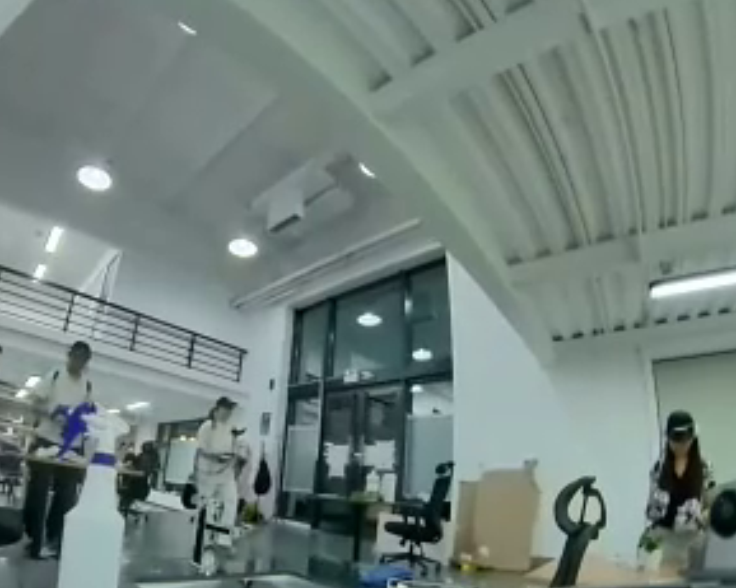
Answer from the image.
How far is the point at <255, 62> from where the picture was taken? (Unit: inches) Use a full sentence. The point at <255, 62> has a depth from the camera of 56.9 inches.
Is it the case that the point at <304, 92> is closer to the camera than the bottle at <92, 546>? no
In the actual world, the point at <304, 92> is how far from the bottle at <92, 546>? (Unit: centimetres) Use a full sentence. The distance from the point at <304, 92> to the bottle at <92, 546> is 172.4 centimetres.
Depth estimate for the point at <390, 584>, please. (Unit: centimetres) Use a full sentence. In camera coordinates, the point at <390, 584> has a depth of 69.7 centimetres.
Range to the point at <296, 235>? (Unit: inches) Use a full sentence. The point at <296, 235> lies at roughly 256.3 inches from the camera.
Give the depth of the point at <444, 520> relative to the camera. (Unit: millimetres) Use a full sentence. In camera coordinates, the point at <444, 520> has a depth of 4123 millimetres.
